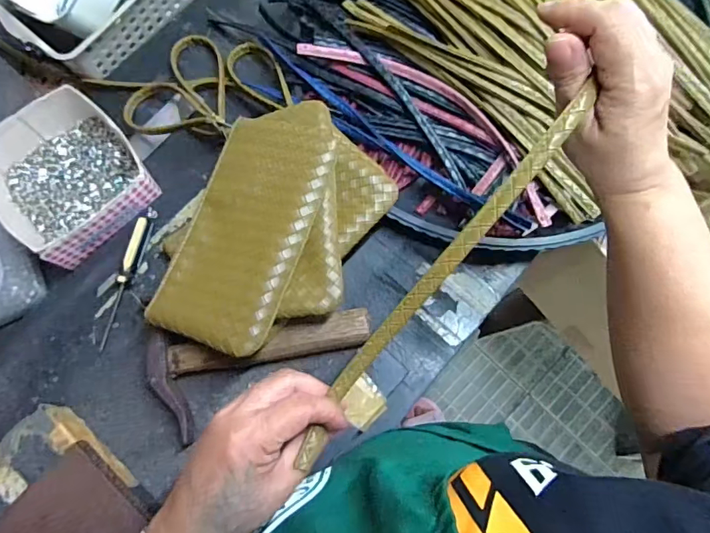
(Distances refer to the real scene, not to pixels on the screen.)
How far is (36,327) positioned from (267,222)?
254 mm

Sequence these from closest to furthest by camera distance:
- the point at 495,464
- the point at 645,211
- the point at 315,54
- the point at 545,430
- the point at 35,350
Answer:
the point at 495,464 < the point at 645,211 < the point at 35,350 < the point at 315,54 < the point at 545,430

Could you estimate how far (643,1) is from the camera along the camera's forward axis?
509 mm

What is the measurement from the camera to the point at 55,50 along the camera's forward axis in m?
0.50

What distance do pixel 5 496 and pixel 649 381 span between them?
0.49 meters

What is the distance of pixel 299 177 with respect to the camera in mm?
413

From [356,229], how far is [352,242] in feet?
0.04

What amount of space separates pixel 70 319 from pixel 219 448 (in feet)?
0.96

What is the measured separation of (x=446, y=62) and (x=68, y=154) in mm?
411

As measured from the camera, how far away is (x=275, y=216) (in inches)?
16.05

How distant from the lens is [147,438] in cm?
43.1

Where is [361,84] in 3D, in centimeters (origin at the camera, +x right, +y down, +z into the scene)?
(0.7, -19.3, 51.2)

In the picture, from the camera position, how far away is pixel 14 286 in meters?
0.47

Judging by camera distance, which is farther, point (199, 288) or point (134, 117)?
point (134, 117)

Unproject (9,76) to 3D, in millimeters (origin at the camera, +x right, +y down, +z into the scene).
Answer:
(-384, -211, 536)

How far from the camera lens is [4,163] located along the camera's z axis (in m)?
0.49

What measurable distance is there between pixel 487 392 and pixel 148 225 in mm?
976

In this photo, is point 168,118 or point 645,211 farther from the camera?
point 168,118

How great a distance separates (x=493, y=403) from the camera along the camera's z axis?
120.0 centimetres

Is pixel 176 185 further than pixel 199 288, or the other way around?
pixel 176 185

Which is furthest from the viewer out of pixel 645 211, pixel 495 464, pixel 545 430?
pixel 545 430

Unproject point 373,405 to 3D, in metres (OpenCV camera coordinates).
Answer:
(0.017, 0.125, 0.432)

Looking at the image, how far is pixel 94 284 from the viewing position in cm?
47.3
